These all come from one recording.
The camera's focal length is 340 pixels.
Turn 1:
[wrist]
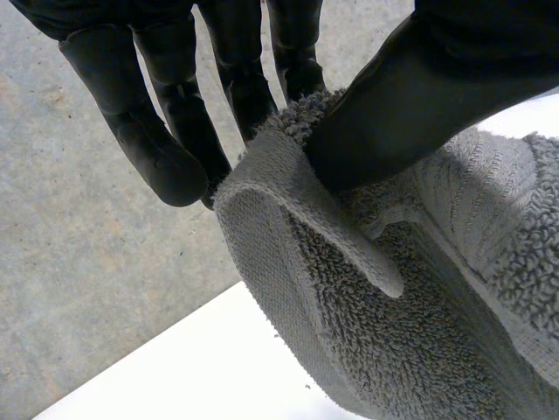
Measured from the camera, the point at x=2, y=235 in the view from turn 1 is 0.501 meters away.
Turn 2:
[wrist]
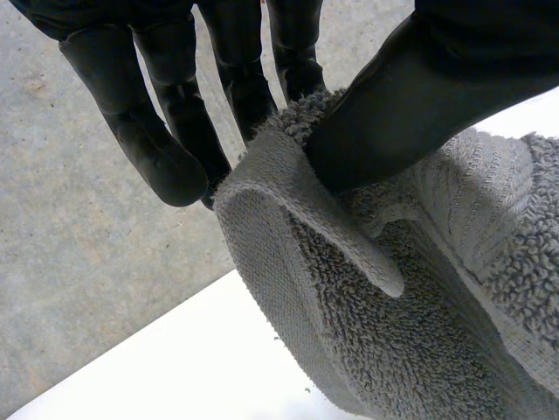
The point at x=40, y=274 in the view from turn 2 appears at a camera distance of 0.521 meters.
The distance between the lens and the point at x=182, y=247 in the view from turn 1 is 0.596 meters.
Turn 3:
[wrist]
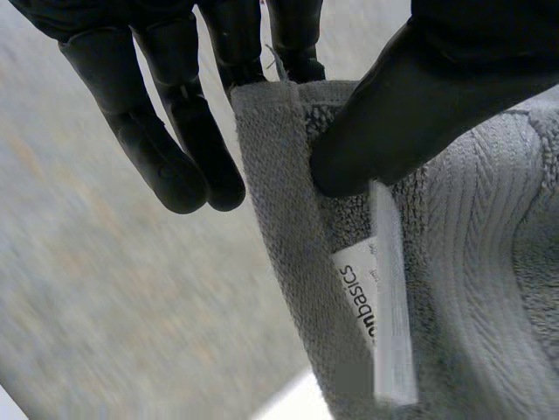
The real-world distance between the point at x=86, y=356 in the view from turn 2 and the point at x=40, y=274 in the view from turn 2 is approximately 0.151 meters.
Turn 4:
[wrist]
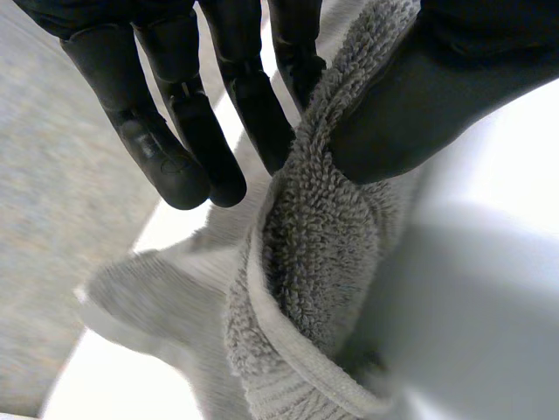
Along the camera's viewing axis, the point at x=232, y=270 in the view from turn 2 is 0.632 meters out.
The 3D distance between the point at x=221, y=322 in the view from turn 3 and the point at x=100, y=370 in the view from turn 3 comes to 0.208 meters.
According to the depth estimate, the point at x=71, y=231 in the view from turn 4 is 0.602 meters from the camera.
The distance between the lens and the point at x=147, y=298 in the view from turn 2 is 0.582 meters.
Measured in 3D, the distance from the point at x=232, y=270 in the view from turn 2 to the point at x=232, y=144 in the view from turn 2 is 0.230 meters.
